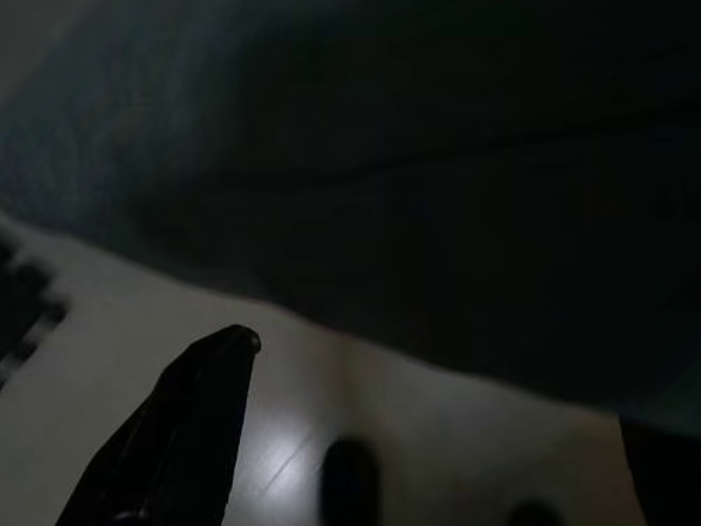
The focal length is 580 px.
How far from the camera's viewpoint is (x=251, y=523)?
615 mm

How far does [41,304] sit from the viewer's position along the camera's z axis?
2.170 ft

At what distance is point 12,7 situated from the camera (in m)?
0.902

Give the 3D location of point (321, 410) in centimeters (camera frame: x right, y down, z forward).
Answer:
(-3.2, 16.4, 64.2)

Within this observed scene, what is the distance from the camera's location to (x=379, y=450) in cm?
64.0

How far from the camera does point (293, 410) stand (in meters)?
0.639

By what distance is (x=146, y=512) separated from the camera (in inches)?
2.74

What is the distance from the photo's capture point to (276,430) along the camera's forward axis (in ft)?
2.095

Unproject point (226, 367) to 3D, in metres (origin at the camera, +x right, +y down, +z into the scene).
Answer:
(-0.021, 0.018, 0.102)

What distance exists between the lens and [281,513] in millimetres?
618

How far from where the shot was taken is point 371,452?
638mm
